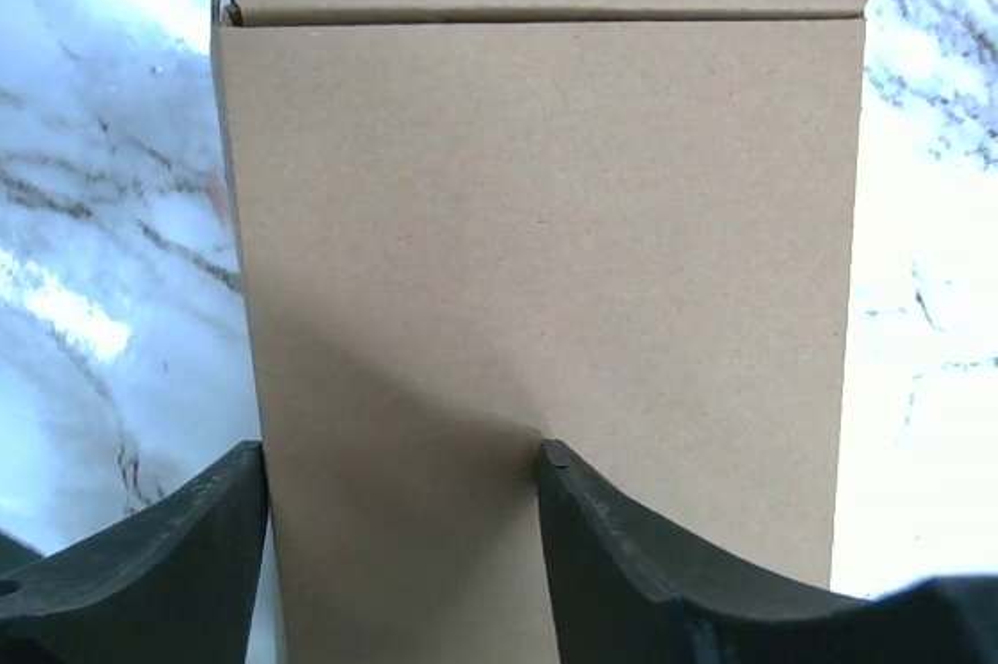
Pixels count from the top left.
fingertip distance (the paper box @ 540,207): 6 cm
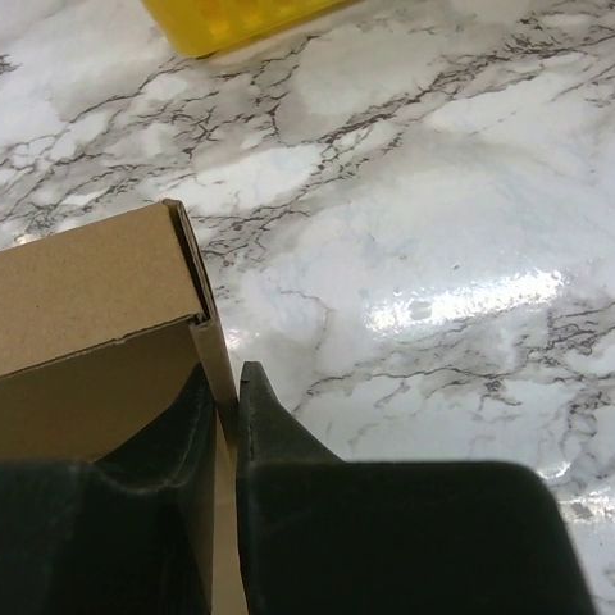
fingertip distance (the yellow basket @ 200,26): 15 cm
